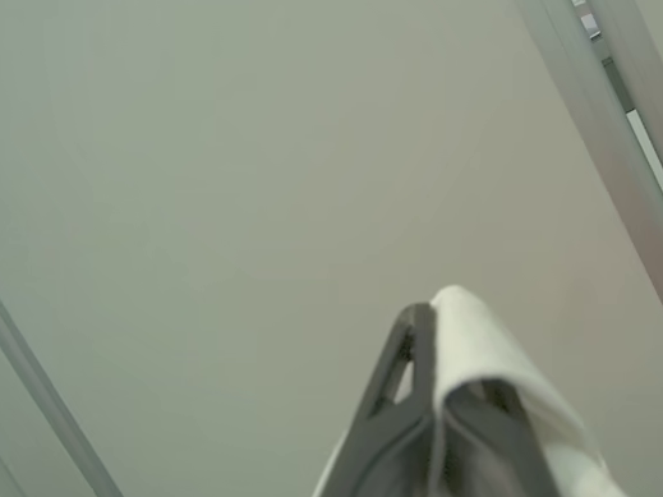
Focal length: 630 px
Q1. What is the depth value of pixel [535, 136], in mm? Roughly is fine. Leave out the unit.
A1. 486

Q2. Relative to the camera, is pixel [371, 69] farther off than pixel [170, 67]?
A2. no

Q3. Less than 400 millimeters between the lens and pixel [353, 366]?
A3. no

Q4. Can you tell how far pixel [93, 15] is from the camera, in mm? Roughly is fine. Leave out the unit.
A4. 722

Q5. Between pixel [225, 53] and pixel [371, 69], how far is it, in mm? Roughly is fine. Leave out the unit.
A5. 164

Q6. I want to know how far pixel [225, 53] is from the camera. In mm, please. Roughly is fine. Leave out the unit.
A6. 640

